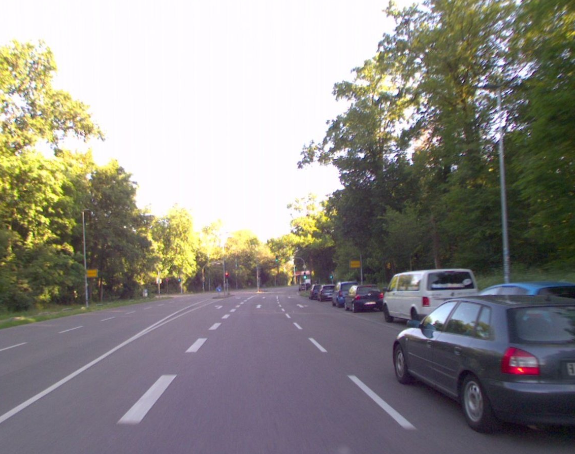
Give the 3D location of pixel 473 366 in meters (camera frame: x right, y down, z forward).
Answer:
(1.87, 1.42, 5.13)

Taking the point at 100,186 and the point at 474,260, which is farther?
the point at 100,186

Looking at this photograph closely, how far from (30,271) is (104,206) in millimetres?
16235

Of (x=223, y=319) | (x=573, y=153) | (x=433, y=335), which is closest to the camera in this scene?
(x=433, y=335)

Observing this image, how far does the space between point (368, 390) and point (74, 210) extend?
3533 cm

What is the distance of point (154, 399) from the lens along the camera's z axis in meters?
6.29

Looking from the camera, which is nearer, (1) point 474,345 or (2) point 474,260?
(1) point 474,345

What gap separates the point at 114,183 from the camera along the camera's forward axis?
154 ft

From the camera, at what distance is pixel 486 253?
30021mm

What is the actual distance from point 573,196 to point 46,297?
32.0 metres

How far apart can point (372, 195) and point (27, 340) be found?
3241 centimetres

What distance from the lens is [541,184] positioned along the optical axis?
64.3 ft

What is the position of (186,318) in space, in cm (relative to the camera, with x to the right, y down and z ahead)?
(-485, 434, 2272)

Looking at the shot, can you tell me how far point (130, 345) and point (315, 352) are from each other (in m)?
4.91

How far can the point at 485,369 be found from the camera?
498 centimetres

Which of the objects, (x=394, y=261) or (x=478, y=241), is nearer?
(x=478, y=241)

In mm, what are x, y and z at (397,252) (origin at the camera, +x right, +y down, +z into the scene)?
(7872, 1998, 37069)

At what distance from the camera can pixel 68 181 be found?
36.4 meters

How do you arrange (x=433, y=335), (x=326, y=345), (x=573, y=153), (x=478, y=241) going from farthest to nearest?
1. (x=478, y=241)
2. (x=573, y=153)
3. (x=326, y=345)
4. (x=433, y=335)

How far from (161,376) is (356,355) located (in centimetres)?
434

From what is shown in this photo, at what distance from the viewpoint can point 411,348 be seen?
7.17m

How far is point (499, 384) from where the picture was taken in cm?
473

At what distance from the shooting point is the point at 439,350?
602 centimetres
